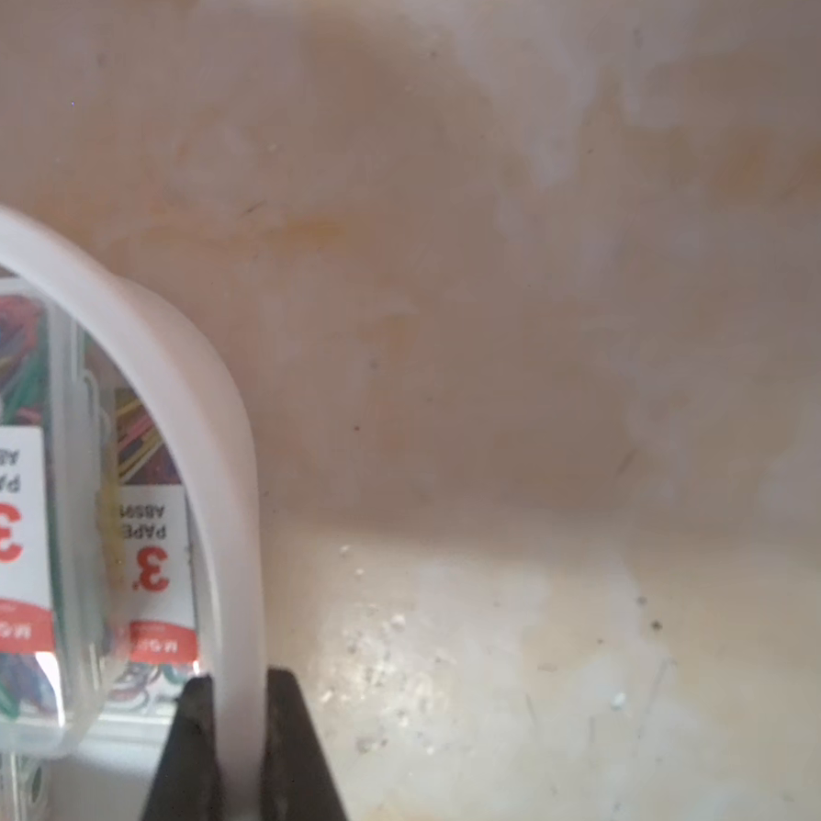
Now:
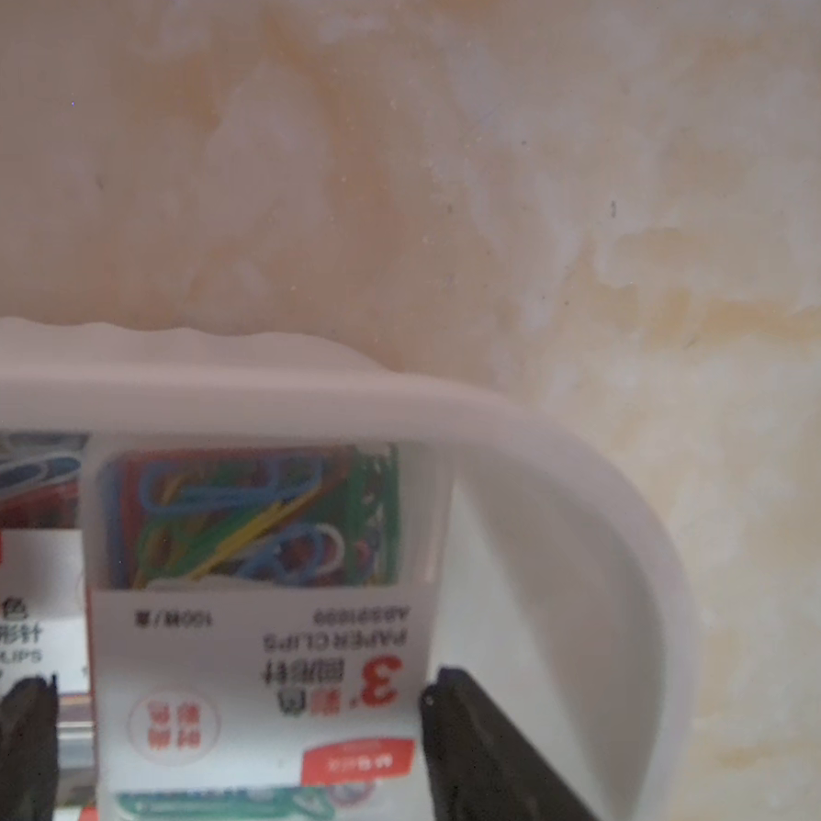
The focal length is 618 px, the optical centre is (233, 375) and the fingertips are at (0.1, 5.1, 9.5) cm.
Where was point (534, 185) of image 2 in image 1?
[530, 17]
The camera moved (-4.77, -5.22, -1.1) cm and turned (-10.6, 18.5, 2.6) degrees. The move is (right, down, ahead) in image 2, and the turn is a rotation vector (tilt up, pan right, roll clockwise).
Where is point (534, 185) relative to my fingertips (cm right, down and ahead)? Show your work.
In image 1: (530, 17)
Lens distortion: small
With the camera's turn undone = (530, 17) rotated by (10.6, -18.5, -2.6) degrees = (314, -119)
Shift in y = -119 - 185 = -304 px
Pixels from centre = -119 - 375 = -494 px
Depth = (focal length * move down - pixels from centre * move ahead) / shift = (618 * (-5.22) - (-494) * (-1.1)) / (-304) = (-3225.96 - 543.4) / (-304) = -3769.36 / (-304) = 12.4 cm
Right of the camera: about 6.0 cm
Down from the camera: about -3.6 cm
From the fingertips = (right, down, depth) - fingertips = (6.0, -3.6, 12.4) - (0.1, 5.1, 9.5) = (5.9, -8.7, 2.9) cm
Between the fingers? no
